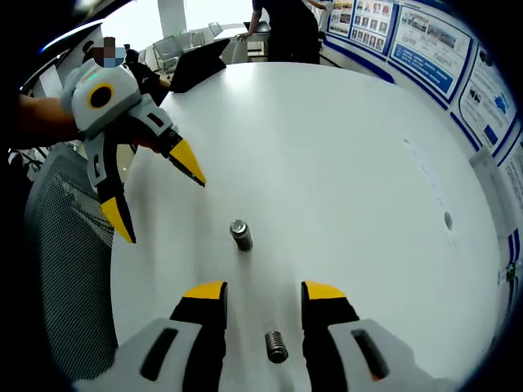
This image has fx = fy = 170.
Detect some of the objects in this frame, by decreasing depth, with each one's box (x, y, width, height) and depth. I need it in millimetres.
- black laptop: [170, 38, 60, 55]; 360 mm
- metal screw: [230, 220, 23, 32]; 135 mm

